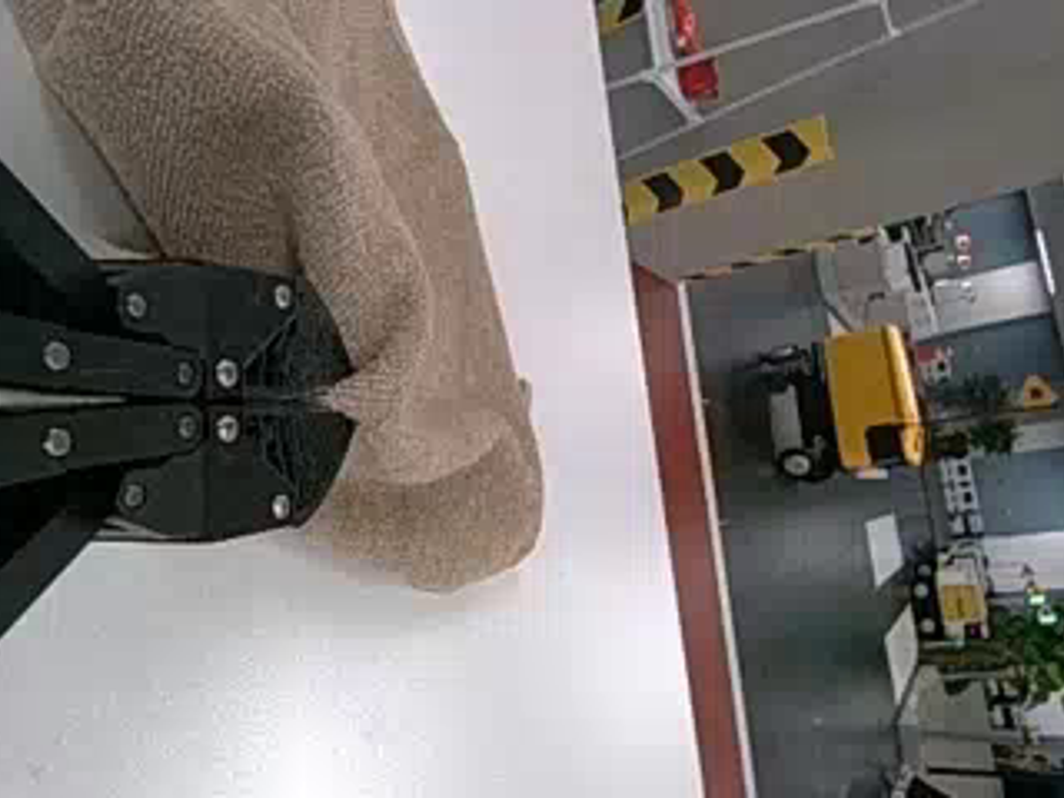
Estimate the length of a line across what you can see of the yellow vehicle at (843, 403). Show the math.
Real size ≈ 71.5 cm
Edge pixels: (833, 338), (855, 469)
Size in pixels = √((855 − 833)² + (469 − 338)²) = 133 px
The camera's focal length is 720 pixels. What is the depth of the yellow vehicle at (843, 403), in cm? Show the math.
Depth = focal length × real size ÷ size in pixels = 720 × 71.5 ÷ 133 = 387.1 cm
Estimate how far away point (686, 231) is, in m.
2.46
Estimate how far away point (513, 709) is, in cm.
34.6
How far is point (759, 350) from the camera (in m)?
4.16
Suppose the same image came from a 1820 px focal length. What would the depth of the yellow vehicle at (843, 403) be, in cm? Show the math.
Depth = focal length × real size ÷ size in pixels = 1820 × 71.5 ÷ 133 = 978.4 cm
